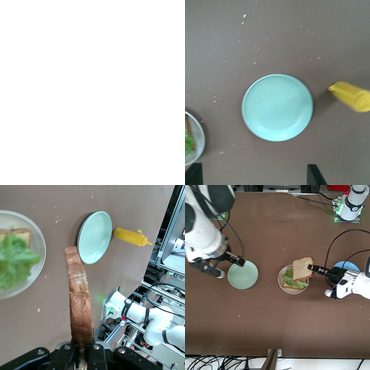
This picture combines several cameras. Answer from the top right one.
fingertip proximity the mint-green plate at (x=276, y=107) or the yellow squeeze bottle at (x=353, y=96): the yellow squeeze bottle
